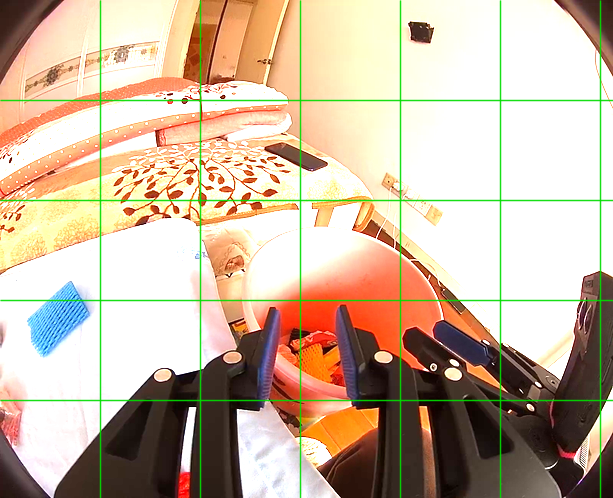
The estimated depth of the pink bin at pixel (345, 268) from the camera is 33.7cm.
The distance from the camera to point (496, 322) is 90.9cm.
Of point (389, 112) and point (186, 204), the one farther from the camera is point (389, 112).
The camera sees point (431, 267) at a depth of 116.4cm.
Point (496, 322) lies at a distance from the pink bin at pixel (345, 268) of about 115.9cm.
